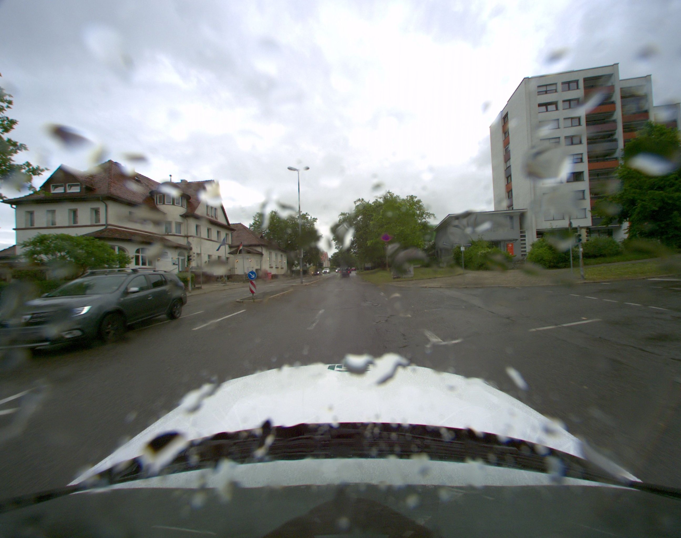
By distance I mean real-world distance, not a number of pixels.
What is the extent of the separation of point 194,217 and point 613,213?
4046 centimetres

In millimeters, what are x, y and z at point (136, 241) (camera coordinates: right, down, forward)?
(-18464, -2296, 22563)

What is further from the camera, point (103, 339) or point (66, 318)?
point (103, 339)

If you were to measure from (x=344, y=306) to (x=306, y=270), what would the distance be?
189 feet

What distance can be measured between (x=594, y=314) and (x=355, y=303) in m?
7.51

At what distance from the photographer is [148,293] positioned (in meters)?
6.69

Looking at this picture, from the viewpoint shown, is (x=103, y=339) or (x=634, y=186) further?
(x=634, y=186)

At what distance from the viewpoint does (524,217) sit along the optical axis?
129ft

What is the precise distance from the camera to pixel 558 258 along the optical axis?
2387 cm

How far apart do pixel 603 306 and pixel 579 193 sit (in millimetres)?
39628

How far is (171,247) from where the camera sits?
87.8ft

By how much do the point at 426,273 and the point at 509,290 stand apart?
14.3m

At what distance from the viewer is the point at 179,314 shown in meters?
8.19

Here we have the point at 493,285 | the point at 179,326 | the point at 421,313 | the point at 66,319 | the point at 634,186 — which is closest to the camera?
the point at 66,319

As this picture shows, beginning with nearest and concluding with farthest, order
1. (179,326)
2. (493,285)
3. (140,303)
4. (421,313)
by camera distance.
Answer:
1. (140,303)
2. (179,326)
3. (421,313)
4. (493,285)

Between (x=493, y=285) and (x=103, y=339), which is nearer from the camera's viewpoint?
(x=103, y=339)

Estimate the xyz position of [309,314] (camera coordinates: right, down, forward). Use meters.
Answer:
(-1.17, 1.54, 8.45)

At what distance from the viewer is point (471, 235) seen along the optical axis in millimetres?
39729

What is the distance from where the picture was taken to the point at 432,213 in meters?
54.4

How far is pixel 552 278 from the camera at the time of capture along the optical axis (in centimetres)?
1703

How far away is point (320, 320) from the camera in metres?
7.50

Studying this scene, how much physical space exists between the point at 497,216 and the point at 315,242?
33.5 meters

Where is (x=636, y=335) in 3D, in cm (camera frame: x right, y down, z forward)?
(603, 138, 527)
